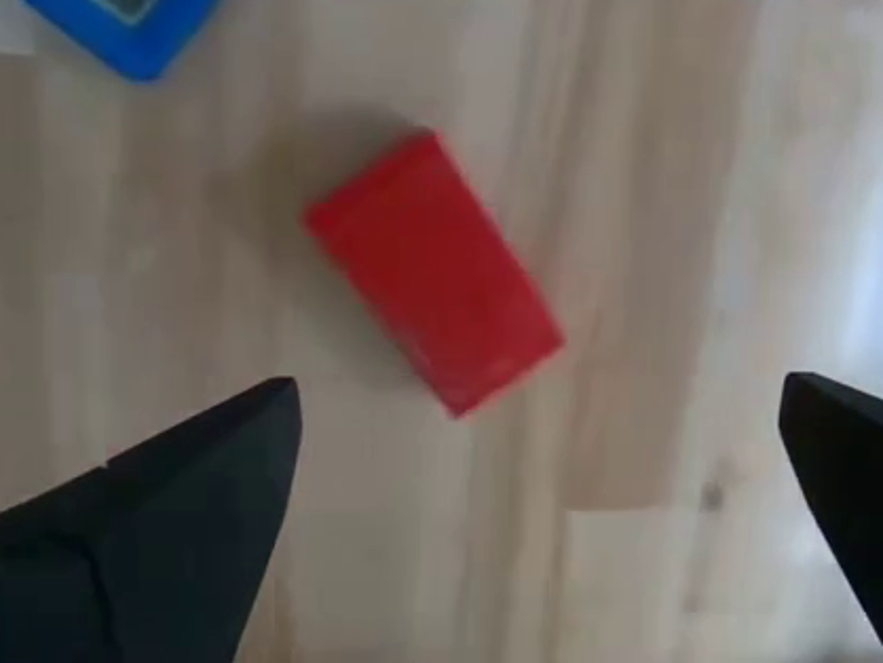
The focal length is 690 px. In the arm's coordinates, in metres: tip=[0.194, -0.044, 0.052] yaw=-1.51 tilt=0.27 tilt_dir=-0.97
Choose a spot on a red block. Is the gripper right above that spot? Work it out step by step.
Red block: at (434, 273)
Going straight down, the gripper lands at: (485, 313)
Gap right in the picture ≈ -0.012 m
Gap up in the picture ≈ 0.011 m
Picture right, in the arm's axes = (cos(yaw), sin(yaw)) = (cos(-1.51), sin(-1.51)) = (0.061, -0.998)
Picture up, in the arm's axes = (-sin(yaw), cos(yaw)) = (0.998, 0.061)
Move = gap right × picture right + gap up × picture up = -0.012 × (0.061, -0.998) + 0.011 × (0.998, 0.061) = (0.010, 0.013) m
Target = tip + move = (0.194, -0.044) + (0.010, 0.013) = (0.204, -0.031) m
Distance to move = √(0.010² + 0.013²) = 0.016 m
Lined up (within 0.02 m)? 0.016 < 0.02, so yes
